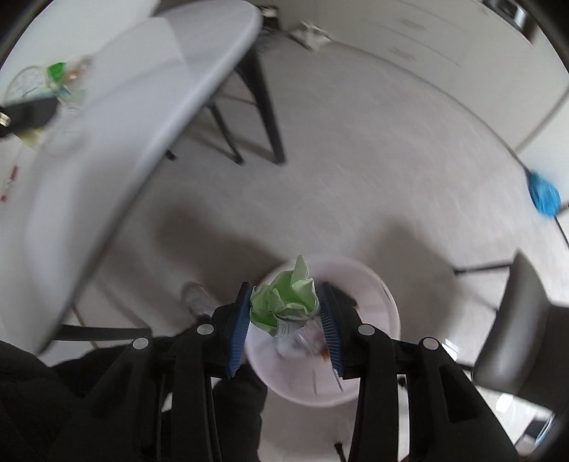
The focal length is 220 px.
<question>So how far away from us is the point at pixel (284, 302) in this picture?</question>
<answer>I'd estimate 10.1 cm.</answer>
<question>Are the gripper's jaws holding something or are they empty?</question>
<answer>The jaws are holding a crinkled green and white item.</answer>
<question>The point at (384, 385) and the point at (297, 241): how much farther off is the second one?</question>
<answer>83.4 cm.</answer>
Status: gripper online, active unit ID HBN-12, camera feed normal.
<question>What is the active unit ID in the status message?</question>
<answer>HBN-12</answer>
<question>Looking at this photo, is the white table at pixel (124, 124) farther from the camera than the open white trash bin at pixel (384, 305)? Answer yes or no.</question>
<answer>No</answer>
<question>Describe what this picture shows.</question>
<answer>A black gripper holds a crinkled green and white item above a round white bin on a grey floor, with a white table to the left and part of a dark chair to the right.</answer>
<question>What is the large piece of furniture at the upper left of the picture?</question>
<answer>A white table</answer>
